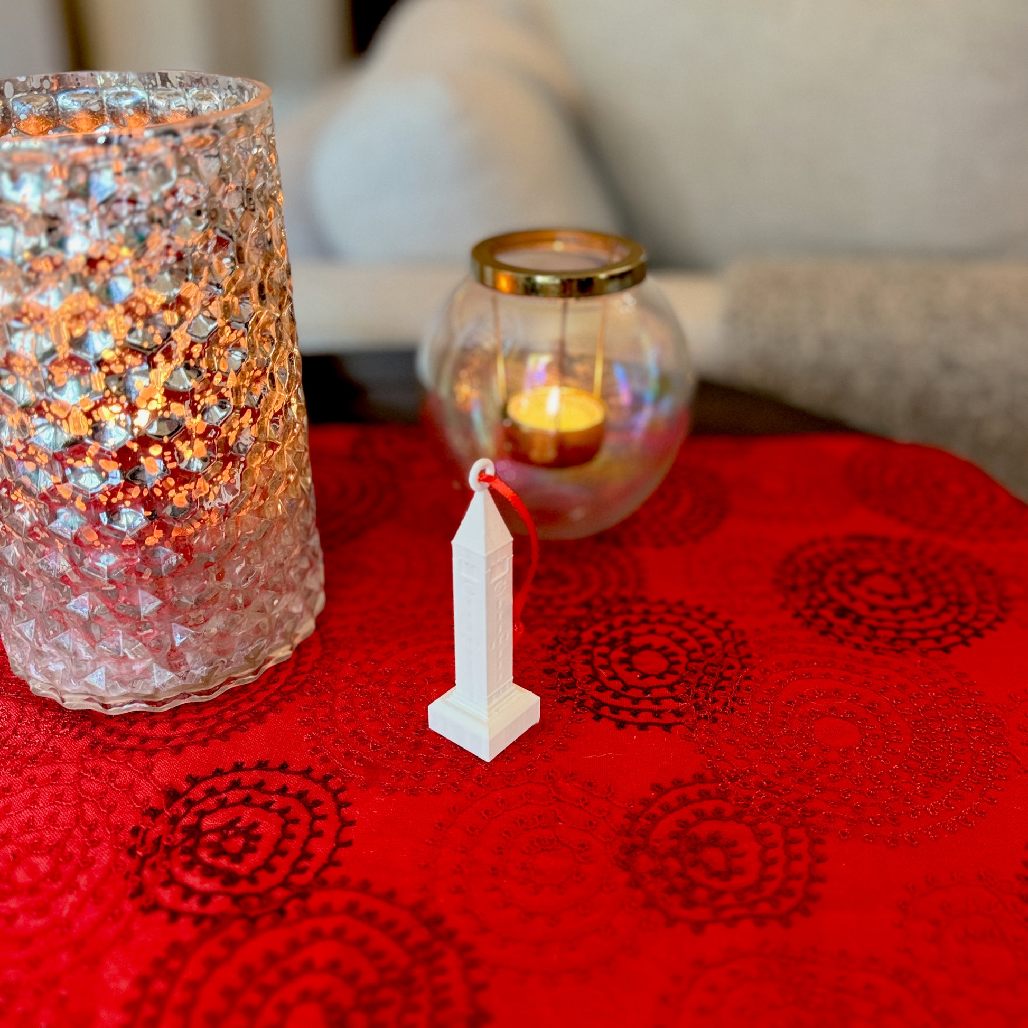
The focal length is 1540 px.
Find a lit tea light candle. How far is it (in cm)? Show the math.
Pixel: (554, 426)
Edge pixels: (505, 427), (605, 423)
Span in the image = sqrt((605 - 505)^2 + (427 - 423)^2) = 100 px
Real span ≈ 3.8 cm
Distance = focal length * real span / span in the image = 1540 * 3.8 / 100 = 58.5 cm
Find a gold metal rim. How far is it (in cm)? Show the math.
Pixel: (559, 282)
Edge pixels: (471, 263), (644, 263)
Span in the image = 644 - 471 = 173 px
Real span ≈ 6.3 cm
Distance = focal length * real span / span in the image = 1540 * 6.3 / 173 = 56.1 cm
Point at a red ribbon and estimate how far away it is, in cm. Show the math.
Pixel: (532, 536)
Edge pixels: (496, 475), (519, 637)
Span in the image = sqrt((519 - 496)^2 + (637 - 475)^2) = 164 px
Real span ≈ 5.2 cm
Distance = focal length * real span / span in the image = 1540 * 5.2 / 164 = 48.8 cm
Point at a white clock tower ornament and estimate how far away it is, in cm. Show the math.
Pixel: (484, 634)
Edge pixels: (482, 459), (484, 760)
Span in the image = sqrt((484 - 482)^2 + (760 - 459)^2) = 301 px
Real span ≈ 9.5 cm
Distance = focal length * real span / span in the image = 1540 * 9.5 / 301 = 48.6 cm
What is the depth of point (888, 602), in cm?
56.6
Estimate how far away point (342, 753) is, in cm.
49.4
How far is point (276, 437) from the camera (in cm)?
50.7
